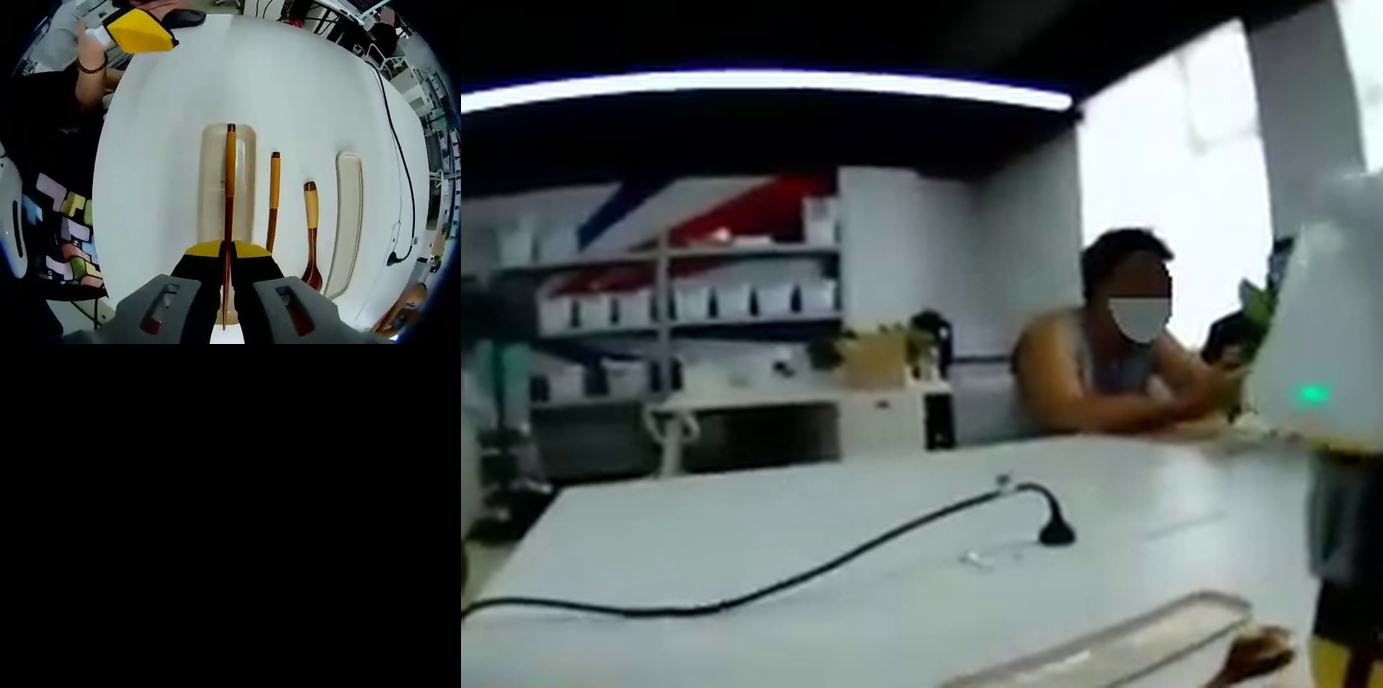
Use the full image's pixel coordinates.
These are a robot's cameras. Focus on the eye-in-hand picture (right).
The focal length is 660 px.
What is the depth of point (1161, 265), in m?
1.404
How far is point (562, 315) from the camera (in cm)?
429.2
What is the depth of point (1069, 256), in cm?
456.0
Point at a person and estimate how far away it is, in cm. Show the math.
Pixel: (1107, 344)
Opposite edges: (1022, 402), (1166, 326)
Apparent size = sqrt((1166 - 1022)^2 + (402 - 326)^2) = 163 px
Real size ≈ 36.9 cm
Distance = focal length * real size / apparent size = 660 * 36.9 / 163 = 149.4 cm
